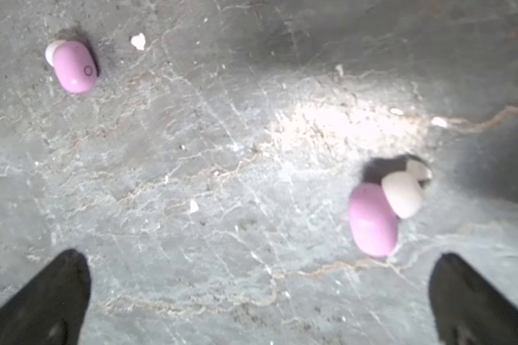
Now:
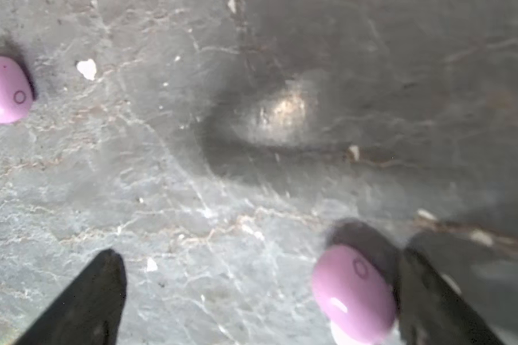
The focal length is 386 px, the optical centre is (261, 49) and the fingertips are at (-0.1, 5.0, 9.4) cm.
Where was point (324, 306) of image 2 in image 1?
[332, 212]
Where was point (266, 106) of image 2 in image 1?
[272, 45]
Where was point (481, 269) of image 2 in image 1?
[444, 150]
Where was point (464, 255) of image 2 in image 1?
[430, 140]
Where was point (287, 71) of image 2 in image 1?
[285, 14]
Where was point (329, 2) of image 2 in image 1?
out of view
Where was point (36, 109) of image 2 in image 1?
[99, 84]
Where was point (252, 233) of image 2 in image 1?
[271, 157]
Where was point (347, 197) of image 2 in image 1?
[339, 109]
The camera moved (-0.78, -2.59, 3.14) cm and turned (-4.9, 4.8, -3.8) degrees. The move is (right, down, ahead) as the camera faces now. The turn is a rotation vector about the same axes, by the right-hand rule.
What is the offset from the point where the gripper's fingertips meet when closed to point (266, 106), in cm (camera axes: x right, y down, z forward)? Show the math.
Same point in image 1: (272, 45)
Lens distortion: small
Without the rotation = (272, 45) rotated by (4.9, -4.8, 3.8) degrees = (241, 12)
Parallax in y = 12 - 106 = -94 px
Pixels from centre = 12 - 49 = -37 px
Depth = (focal length × move down - pixels from centre × move ahead) / parallax = (386 × (-2.59) - (-37) × 3.14) / (-94) = (-999.74 - (-116.18)) / (-94) = -883.56 / (-94) = 9.4 cm
Right of the camera = (x - centre x) × depth / focal length = (266 - 261) × 9.4 / 386 = 0.1 cm
Down from the camera = (y - centre y) × depth / focal length = (106 - 49) × 9.4 / 386 = 1.4 cm
From the fingertips = (right, down, depth) - fingertips = (0.1, 1.4, 9.4) - (-0.1, 5.0, 9.4) = (0.2, -3.6, 0.0) cm
Would closing now pinch that exact spot? no
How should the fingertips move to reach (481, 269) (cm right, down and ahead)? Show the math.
Same point in image 1: (444, 150)
Lens distortion: small
Without the rotation = (444, 150) rotated by (4.9, -4.8, 3.8) degrees = (397, 123)
Parallax in y = 123 - 269 = -146 px
Pixels from centre = 123 - 49 = 74 px
Depth = (focal length × move down - pixels from centre × move ahead) / parallax = (386 × (-2.59) - 74 × 3.14) / (-146) = (-999.74 - 232.36) / (-146) = -1232.1 / (-146) = 8.4 cm
Right of the camera ≈ 4.8 cm
Down from the camera ≈ 4.5 cm
From the fingertips = (right, down, depth) - fingertips = (4.8, 4.5, 8.4) - (-0.1, 5.0, 9.4) = (4.9, -0.5, -1.0) cm
Would closing now pinch that exact spot? maybe
